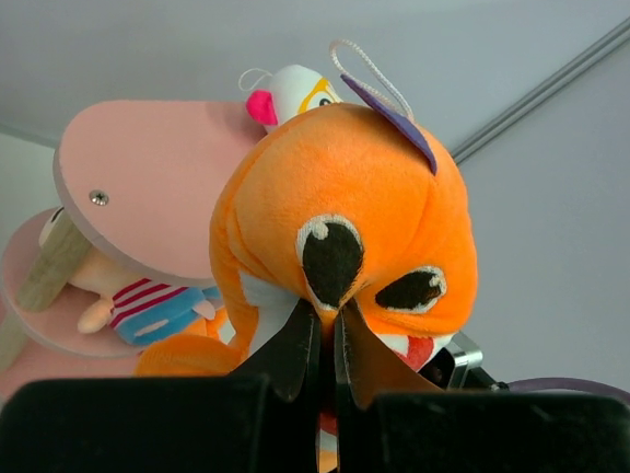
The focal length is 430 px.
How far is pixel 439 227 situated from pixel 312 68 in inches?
26.99

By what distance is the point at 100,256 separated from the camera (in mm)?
373

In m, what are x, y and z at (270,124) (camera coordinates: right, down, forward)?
(-0.045, -0.114, 0.440)

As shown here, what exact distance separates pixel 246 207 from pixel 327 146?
1.17 inches

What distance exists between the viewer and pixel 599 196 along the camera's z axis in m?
0.820

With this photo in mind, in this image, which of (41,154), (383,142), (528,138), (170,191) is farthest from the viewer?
(528,138)

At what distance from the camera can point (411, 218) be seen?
12.6 centimetres

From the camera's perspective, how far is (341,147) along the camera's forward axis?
0.408 feet

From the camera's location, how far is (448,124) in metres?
0.969

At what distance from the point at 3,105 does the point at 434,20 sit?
70.6 cm

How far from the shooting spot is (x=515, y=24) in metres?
0.780

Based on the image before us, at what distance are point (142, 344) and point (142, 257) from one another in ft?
0.465

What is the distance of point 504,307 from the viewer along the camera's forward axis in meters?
0.917

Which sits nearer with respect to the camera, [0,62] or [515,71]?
[0,62]

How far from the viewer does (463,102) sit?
918mm

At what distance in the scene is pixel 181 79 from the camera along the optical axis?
705 mm

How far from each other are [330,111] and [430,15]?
0.700 m

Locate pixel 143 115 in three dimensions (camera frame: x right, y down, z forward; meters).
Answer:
(-0.151, -0.107, 0.381)

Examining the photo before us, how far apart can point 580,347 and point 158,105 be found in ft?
2.748

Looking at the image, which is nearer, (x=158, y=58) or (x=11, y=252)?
(x=11, y=252)

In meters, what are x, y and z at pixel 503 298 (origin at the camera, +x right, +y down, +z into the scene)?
(0.414, 0.136, 0.922)

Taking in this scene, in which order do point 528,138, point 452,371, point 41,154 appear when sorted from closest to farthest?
point 452,371 < point 41,154 < point 528,138

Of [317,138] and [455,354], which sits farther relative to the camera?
[455,354]
